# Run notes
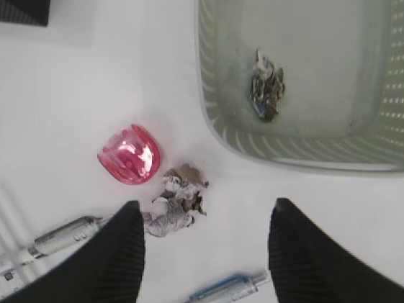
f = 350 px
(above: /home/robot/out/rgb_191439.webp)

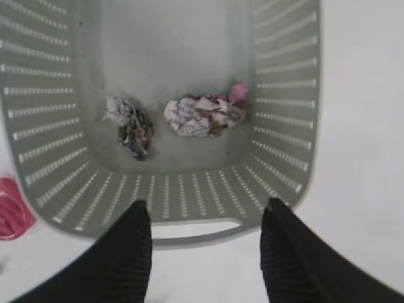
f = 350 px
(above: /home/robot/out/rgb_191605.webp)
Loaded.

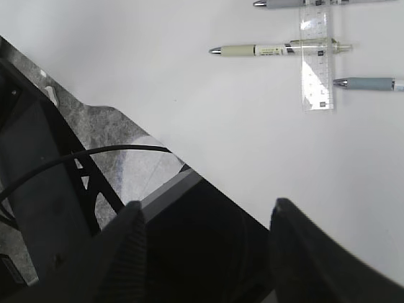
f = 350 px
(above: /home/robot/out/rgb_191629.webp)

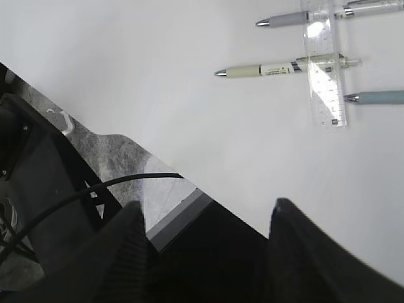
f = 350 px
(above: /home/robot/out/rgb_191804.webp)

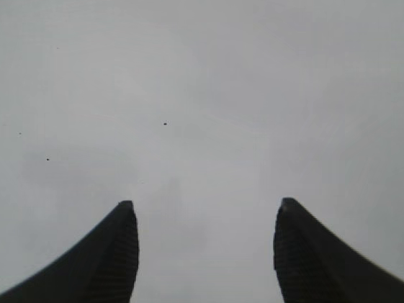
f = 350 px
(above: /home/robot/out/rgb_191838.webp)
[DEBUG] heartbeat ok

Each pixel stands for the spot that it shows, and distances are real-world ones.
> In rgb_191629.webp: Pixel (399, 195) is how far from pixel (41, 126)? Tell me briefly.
It's about 426 mm.
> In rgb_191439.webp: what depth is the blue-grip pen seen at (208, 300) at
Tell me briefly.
Depth: 264 mm.
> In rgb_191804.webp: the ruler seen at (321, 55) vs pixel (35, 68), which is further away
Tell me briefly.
Looks like pixel (35, 68).
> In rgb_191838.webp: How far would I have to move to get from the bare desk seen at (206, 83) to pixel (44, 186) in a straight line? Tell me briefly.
~164 mm
